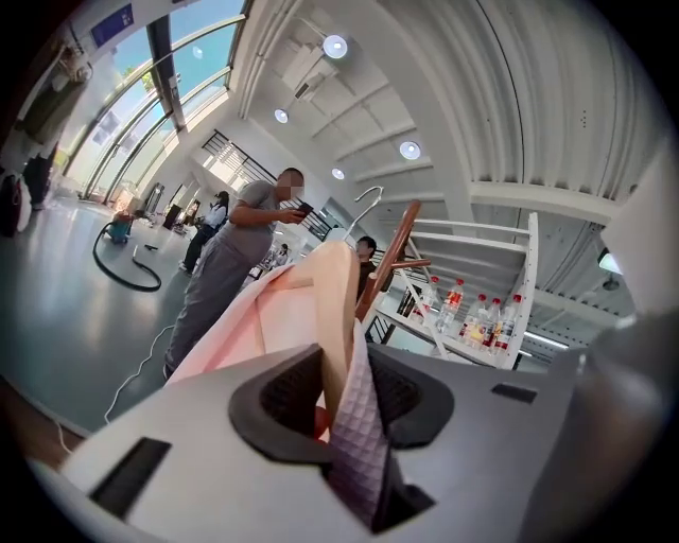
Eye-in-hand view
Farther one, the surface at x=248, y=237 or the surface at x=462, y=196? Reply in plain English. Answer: The surface at x=462, y=196 is further.
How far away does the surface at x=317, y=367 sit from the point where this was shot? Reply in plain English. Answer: That's 3.5 inches.
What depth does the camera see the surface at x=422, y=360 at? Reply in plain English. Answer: The camera is 2.7 inches from the surface at x=422, y=360.
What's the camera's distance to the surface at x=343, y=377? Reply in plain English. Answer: Roughly 3.3 inches.
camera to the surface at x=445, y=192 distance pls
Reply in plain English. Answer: 46.3 inches from the camera.
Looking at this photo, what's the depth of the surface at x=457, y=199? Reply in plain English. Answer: About 45.7 inches.
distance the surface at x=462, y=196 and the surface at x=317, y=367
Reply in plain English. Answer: approx 63.7 inches
